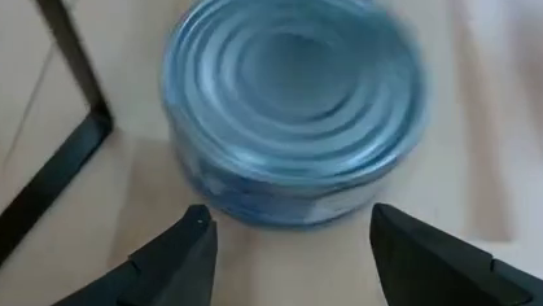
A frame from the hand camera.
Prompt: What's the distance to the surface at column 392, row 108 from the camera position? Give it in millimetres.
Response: Maybe 122 millimetres.

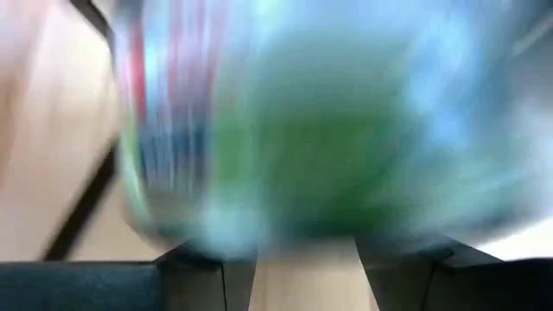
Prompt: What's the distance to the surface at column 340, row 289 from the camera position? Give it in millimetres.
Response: Maybe 118 millimetres.

